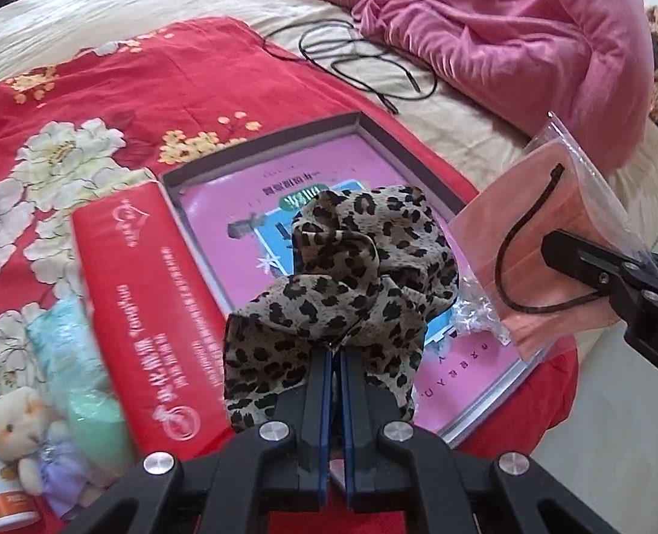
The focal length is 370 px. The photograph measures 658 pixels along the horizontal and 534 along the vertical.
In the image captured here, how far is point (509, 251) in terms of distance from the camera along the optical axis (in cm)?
17.8

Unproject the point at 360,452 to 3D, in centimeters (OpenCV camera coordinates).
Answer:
(0.7, 4.1, 7.5)

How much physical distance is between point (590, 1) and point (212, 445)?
58.4 cm

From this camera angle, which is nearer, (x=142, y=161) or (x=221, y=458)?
(x=221, y=458)

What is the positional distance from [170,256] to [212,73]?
382mm

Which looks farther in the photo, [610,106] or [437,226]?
[610,106]

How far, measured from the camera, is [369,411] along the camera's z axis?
0.089m

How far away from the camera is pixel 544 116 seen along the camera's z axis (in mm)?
416

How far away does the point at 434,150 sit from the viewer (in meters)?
0.419

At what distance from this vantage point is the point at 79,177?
32.4 cm

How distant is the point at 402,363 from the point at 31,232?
361 millimetres

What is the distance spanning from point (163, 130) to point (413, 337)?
1.258 feet

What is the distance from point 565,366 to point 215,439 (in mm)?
295

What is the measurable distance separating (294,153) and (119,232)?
0.213 m

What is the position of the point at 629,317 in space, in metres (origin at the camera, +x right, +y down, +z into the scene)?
(0.103, 0.018, 0.096)

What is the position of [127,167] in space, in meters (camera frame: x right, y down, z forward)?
(-0.215, -0.105, 0.342)

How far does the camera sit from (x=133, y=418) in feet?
0.475

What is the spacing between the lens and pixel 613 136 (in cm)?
35.4

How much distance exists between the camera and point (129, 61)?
0.451m

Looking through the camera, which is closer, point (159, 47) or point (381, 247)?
point (381, 247)

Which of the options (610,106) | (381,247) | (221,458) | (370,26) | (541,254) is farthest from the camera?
(370,26)

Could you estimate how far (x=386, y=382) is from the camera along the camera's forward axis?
12.3 cm

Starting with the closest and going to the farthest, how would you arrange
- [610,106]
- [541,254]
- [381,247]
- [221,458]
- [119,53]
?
[221,458] < [381,247] < [541,254] < [610,106] < [119,53]
